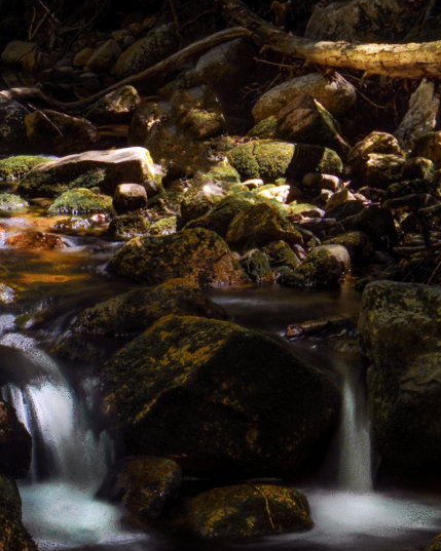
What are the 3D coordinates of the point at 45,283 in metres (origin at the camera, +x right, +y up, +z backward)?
(-1.33, -0.06, -5.97)

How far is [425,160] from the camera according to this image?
7560 mm

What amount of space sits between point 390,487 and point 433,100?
5.49 m

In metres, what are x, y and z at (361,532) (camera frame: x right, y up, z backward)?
(0.63, -1.14, -3.64)

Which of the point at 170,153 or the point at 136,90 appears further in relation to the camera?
the point at 136,90

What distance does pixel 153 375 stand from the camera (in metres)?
4.07

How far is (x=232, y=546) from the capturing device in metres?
3.38

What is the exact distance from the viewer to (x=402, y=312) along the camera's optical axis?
412cm

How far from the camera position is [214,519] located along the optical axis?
11.4 feet

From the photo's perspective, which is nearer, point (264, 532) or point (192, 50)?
point (264, 532)

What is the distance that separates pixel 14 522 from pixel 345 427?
185 centimetres

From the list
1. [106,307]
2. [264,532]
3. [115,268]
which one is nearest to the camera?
[264,532]

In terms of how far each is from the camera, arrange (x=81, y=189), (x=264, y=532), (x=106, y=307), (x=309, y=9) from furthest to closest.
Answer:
(x=309, y=9) → (x=81, y=189) → (x=106, y=307) → (x=264, y=532)

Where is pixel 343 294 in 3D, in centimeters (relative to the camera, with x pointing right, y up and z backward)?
(89, -14, -571)

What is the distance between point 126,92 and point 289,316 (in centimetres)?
628

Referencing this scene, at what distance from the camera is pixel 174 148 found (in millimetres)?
9256

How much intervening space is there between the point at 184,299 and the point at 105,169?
153 inches

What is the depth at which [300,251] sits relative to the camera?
642cm

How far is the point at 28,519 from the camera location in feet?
12.0

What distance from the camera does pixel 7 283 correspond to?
5.94m

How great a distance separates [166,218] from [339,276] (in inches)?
84.7

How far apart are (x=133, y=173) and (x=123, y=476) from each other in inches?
194

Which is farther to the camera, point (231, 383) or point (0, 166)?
point (0, 166)
